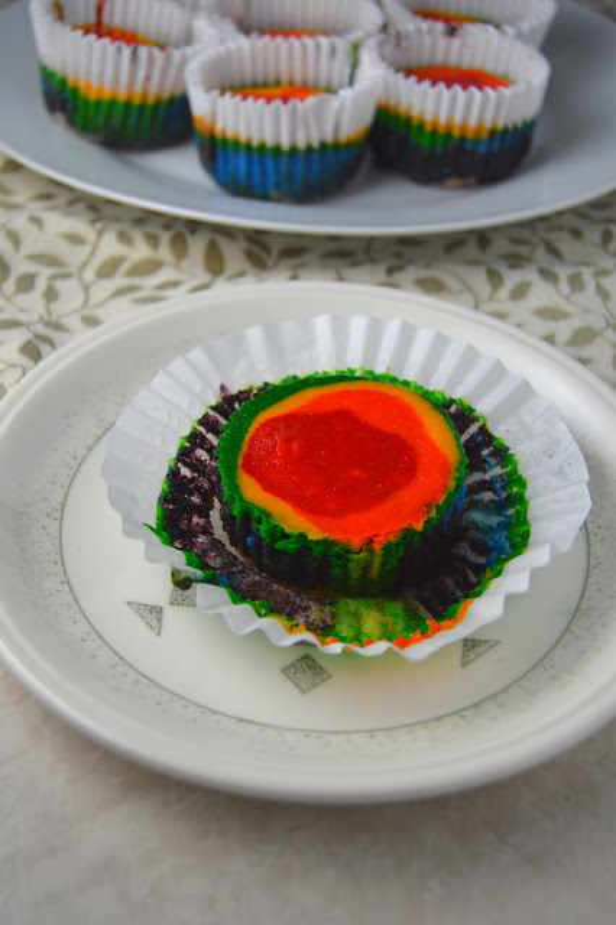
how wide the white paper cupcake liner located at x=328, y=354 is in cm? -> 10.7
Looking at this photo, what's the depth of the white paper cupcake liner located at x=328, y=354 in cm? -> 33.0
